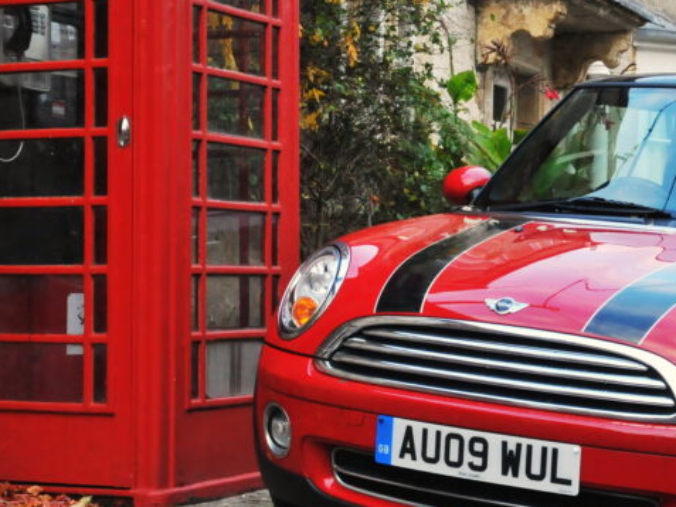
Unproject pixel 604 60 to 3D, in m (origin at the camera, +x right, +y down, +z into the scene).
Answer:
(2.42, -1.76, 14.36)

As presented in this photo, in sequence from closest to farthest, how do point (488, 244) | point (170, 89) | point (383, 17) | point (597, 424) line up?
point (597, 424) < point (488, 244) < point (170, 89) < point (383, 17)

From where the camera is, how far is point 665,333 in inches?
169

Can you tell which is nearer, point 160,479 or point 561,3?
point 160,479

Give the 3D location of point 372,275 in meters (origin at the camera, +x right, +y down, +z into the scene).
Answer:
(0.10, 0.07, 4.88)

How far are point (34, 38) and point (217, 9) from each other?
72 cm

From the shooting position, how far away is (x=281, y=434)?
4.87m

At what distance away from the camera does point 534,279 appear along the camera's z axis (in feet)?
15.1

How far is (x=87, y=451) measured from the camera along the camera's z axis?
6117 millimetres

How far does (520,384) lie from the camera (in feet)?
14.3

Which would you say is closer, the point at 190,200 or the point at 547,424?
the point at 547,424

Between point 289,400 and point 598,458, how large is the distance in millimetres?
1014

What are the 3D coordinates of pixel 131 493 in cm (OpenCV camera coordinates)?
(-77, 89, 606)

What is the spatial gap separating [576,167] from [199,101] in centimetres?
154

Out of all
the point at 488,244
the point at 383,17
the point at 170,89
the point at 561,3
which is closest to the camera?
the point at 488,244

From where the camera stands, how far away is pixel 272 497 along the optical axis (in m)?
5.02

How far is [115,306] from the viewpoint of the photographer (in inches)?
239

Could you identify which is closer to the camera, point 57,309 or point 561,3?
point 57,309

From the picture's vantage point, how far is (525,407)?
434 cm

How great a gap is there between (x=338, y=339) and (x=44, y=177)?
1.89 metres

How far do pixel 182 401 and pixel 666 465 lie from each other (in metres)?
2.49

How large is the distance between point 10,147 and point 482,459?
267 cm

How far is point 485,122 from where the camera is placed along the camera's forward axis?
13.4m
